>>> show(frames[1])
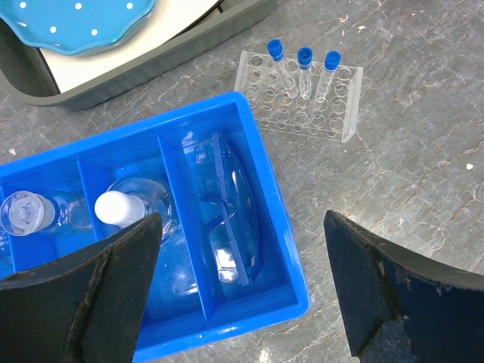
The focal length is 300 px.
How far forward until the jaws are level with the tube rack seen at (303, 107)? 20.3 centimetres ahead.
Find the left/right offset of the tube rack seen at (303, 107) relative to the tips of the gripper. 6.7 centimetres to the right, more or less.
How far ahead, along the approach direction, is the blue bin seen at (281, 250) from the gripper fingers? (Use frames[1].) 3.7 centimetres more.
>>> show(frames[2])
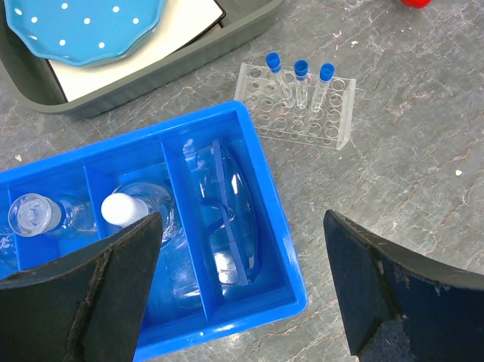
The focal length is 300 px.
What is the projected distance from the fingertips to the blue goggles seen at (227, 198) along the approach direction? Approx. 11.5 centimetres.
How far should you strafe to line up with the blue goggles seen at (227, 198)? It comes to 1.9 centimetres to the left.
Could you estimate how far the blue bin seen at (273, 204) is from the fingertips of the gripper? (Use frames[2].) My estimate: 11.6 centimetres.
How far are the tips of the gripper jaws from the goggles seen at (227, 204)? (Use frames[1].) Roughly 15.8 centimetres.
